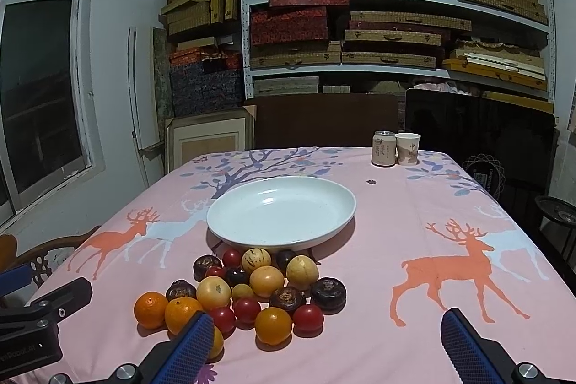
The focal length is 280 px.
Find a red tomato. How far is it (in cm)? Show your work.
Position in the image: (308, 318)
Edge pixels: (292, 320), (323, 315)
Span in pixels = sqrt((323 - 292)**2 + (320 - 315)**2) = 31 px
Actual span ~ 3.2 cm
Depth = focal length * actual span / span in pixels = 280 * 3.2 / 31 = 28.9 cm
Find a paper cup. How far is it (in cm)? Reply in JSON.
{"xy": [407, 143], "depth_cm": 72.1}
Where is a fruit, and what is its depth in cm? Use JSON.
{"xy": [150, 305], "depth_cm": 26.2}
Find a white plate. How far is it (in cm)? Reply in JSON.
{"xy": [277, 213], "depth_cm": 50.7}
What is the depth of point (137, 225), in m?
0.476
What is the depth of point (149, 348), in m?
0.248
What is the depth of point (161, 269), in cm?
37.0
